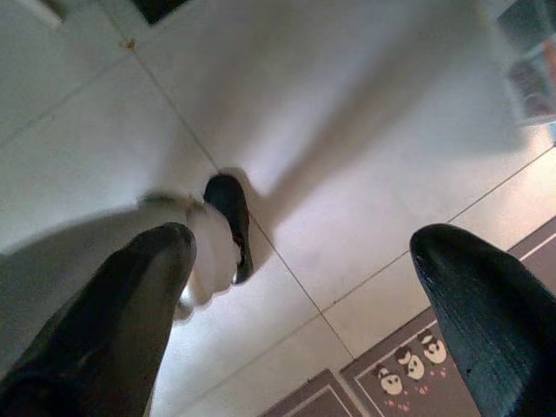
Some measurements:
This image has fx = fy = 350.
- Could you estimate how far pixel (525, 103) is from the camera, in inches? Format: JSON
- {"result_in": 23.4}
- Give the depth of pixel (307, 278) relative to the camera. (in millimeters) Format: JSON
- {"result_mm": 638}
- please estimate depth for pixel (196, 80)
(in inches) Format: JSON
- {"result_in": 23.3}
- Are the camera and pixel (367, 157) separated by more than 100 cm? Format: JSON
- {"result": false}
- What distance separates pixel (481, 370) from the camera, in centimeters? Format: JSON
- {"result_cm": 7.2}
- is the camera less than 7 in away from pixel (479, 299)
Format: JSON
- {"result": true}
